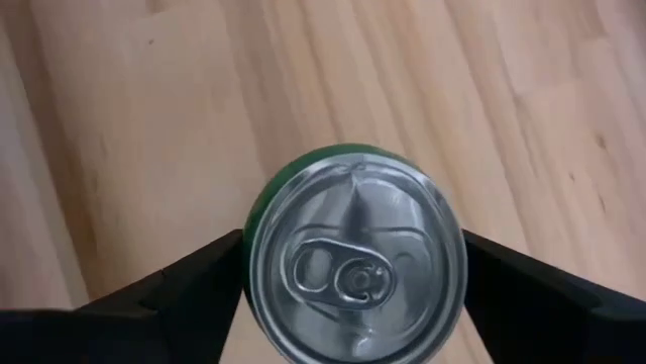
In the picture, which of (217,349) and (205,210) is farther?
(205,210)

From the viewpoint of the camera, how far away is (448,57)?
8.22 inches

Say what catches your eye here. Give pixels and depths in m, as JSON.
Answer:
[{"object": "upright green can", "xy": [356, 265], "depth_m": 0.081}]

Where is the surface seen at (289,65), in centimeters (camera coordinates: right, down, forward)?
(-1.9, -7.5, 20.6)

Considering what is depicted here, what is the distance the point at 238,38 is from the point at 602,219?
0.843 ft

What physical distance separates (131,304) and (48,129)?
20.3 centimetres

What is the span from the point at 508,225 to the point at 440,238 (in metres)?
0.149

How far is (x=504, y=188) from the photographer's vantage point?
204 mm

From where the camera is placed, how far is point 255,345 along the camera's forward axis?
0.195 m

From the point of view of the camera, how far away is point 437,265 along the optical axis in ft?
0.270

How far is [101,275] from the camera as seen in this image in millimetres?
196

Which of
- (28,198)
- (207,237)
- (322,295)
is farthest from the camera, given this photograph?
(207,237)

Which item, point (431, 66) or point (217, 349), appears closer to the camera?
point (217, 349)

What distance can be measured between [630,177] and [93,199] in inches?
13.25

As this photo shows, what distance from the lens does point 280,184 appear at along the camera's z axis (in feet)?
0.276

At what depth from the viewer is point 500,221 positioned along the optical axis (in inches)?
8.00

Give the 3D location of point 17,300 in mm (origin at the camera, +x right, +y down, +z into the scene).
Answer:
(-141, 55, 152)

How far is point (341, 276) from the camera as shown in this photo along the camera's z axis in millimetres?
81
